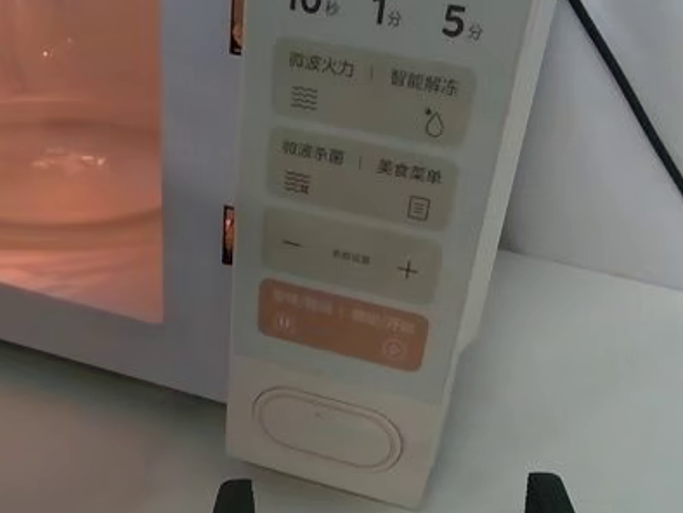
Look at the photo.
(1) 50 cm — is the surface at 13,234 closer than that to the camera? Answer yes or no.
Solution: yes
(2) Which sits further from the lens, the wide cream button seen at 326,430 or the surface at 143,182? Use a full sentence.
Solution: From the camera's viewpoint, the farther of the surface at 143,182 and the wide cream button seen at 326,430 is the surface at 143,182.
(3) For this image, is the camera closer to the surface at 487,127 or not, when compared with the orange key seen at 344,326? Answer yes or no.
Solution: yes
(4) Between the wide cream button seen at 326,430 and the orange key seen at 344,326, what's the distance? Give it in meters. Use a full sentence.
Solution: The distance of the wide cream button seen at 326,430 from the orange key seen at 344,326 is about 0.05 m.
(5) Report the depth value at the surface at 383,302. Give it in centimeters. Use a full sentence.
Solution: The camera sees the surface at 383,302 at a depth of 22 cm.
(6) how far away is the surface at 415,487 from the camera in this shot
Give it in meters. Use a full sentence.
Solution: The surface at 415,487 lies at roughly 0.26 m from the camera.
